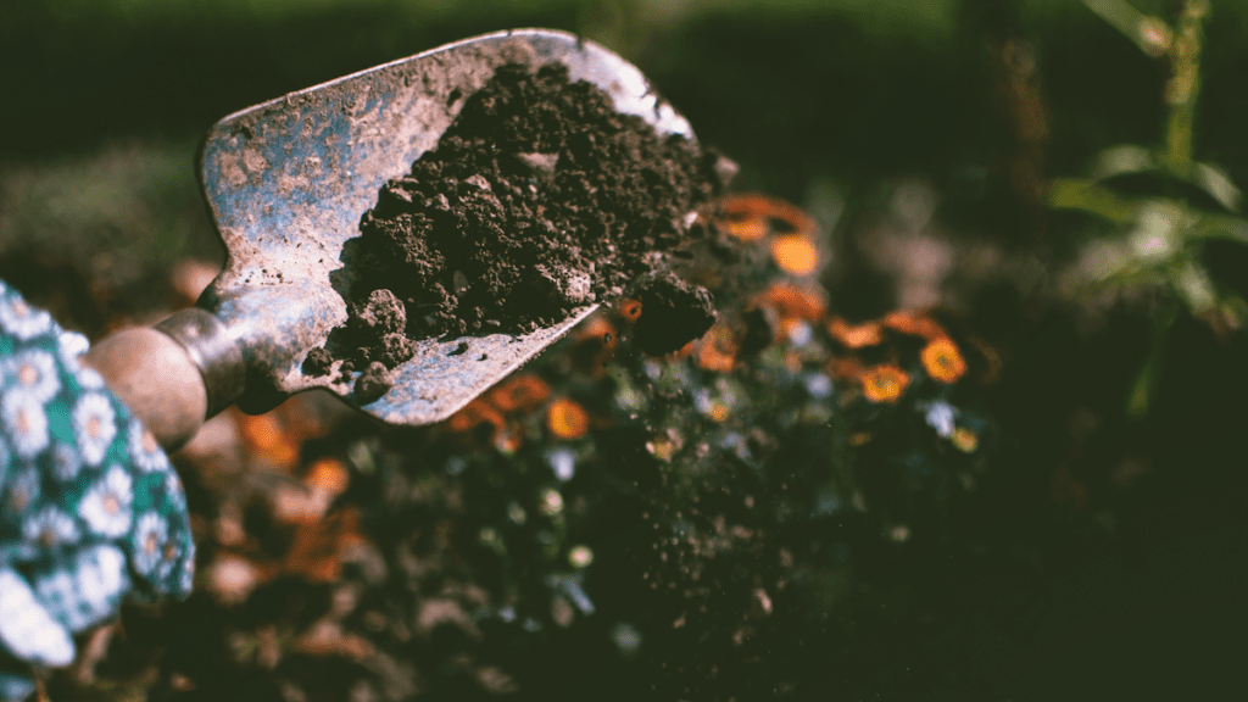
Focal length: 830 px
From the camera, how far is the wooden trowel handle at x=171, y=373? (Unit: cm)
21.4 centimetres.

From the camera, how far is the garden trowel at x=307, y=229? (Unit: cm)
28.9 centimetres.

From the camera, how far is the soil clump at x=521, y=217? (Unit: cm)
29.5 centimetres.

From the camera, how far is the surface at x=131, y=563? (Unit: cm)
20.4 centimetres.

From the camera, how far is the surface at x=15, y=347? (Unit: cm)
19.4 centimetres.

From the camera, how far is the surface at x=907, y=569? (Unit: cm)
32.2 centimetres.

